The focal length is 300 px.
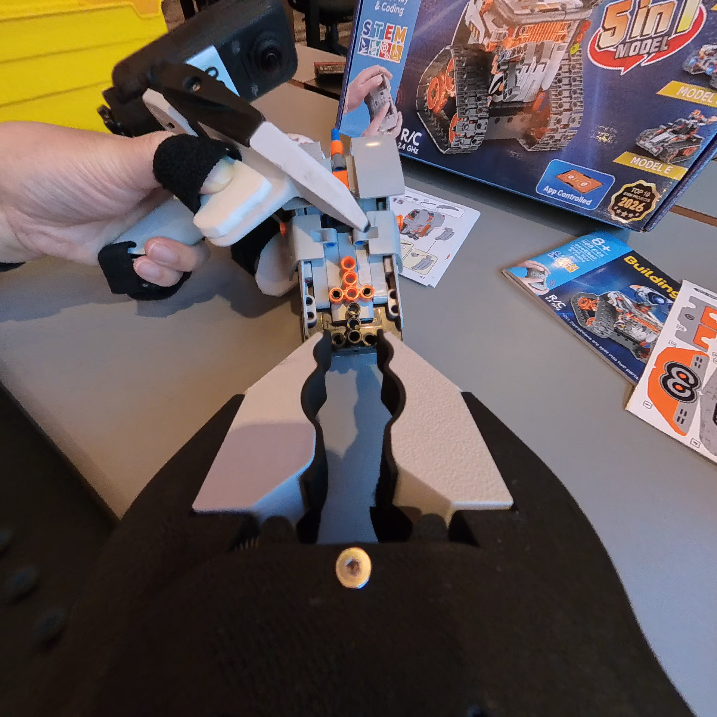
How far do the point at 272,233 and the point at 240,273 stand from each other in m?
0.05

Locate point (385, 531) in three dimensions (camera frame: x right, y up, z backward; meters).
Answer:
(0.013, -0.085, -0.147)

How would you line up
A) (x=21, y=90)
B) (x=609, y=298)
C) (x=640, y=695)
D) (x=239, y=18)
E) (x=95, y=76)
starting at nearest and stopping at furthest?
1. (x=640, y=695)
2. (x=239, y=18)
3. (x=609, y=298)
4. (x=21, y=90)
5. (x=95, y=76)

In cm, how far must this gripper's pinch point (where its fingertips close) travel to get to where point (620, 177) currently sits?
27.0

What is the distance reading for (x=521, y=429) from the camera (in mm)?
179

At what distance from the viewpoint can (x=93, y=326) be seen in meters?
0.21

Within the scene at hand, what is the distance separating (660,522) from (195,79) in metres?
0.31

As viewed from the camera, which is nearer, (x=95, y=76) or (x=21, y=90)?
(x=21, y=90)

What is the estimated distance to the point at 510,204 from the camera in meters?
0.31

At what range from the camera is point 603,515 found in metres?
0.15

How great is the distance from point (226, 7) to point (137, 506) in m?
0.26

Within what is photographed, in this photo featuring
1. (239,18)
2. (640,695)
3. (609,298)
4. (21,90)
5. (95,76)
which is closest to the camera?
(640,695)

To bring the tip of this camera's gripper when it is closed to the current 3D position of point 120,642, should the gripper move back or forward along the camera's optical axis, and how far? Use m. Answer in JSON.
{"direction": "back", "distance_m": 0.111}

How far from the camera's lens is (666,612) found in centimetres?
13.4

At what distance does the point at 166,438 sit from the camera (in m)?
0.17

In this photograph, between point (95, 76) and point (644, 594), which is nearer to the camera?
point (644, 594)

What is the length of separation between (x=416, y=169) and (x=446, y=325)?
0.747ft

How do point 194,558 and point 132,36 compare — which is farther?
point 132,36

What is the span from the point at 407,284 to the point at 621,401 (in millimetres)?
163

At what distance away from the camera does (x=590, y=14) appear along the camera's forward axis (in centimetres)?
21.8

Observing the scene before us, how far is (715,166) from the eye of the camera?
0.38 metres

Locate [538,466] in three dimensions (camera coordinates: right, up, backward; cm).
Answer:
(4.3, -2.6, -7.2)

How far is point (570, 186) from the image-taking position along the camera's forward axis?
26.3 cm

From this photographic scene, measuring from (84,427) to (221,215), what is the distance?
5.57 inches

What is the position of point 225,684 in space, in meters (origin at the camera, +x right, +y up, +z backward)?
(-0.017, -0.042, -0.039)

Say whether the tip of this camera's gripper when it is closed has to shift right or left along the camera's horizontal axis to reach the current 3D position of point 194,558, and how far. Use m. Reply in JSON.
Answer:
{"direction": "left", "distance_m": 0.028}

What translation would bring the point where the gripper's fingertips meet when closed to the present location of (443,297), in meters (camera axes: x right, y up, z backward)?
(0.068, 0.035, -0.083)
